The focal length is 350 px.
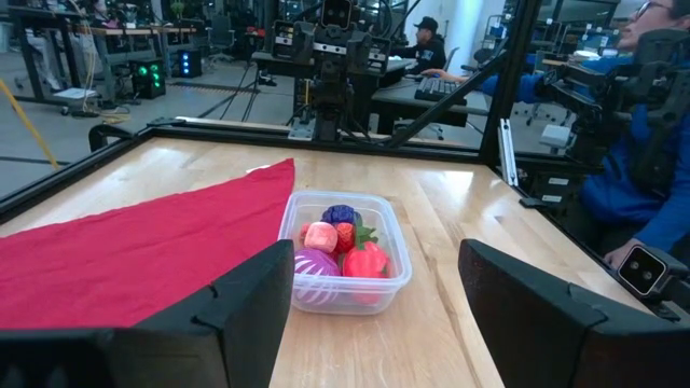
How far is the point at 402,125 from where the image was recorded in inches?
44.06

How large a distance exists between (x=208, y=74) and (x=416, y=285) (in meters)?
4.891

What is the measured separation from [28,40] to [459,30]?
14.734 feet

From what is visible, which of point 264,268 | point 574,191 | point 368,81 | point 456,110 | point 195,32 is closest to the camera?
point 264,268

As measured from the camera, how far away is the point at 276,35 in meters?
0.530

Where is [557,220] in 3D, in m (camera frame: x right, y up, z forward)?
(0.343, -0.038, 0.566)

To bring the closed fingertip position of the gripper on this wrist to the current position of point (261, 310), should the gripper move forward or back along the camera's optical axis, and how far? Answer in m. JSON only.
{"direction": "back", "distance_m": 0.033}

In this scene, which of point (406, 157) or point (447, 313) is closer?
point (447, 313)

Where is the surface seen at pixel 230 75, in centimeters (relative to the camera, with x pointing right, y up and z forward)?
(-152.4, 157.2, 450.6)

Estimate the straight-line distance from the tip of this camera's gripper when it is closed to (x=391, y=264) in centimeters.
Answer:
23.8

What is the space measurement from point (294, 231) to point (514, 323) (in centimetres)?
33.8

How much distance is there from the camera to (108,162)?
1.900 ft

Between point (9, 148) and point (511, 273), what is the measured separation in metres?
3.759

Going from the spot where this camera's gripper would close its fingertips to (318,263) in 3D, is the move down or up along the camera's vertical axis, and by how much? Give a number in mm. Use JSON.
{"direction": "down", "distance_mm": 40}

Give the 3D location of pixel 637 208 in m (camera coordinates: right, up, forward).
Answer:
(0.629, -0.025, 0.748)

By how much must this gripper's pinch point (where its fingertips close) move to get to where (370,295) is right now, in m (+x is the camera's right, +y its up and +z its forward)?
(0.009, -0.065, 0.187)

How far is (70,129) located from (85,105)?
606 mm

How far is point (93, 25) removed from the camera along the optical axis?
3.546m

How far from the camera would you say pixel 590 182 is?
0.831 meters

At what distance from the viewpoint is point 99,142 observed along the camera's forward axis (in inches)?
25.46

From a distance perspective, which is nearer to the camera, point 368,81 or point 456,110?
point 456,110

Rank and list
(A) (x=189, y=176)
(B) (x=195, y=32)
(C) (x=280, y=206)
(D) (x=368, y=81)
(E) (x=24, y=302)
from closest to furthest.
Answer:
(E) (x=24, y=302) → (C) (x=280, y=206) → (A) (x=189, y=176) → (D) (x=368, y=81) → (B) (x=195, y=32)

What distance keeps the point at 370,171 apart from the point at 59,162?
2929 millimetres

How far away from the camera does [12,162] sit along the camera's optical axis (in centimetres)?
248.1

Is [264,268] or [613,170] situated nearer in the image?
[264,268]

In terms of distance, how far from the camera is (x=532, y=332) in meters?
0.071

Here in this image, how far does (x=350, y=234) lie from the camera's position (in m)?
0.357
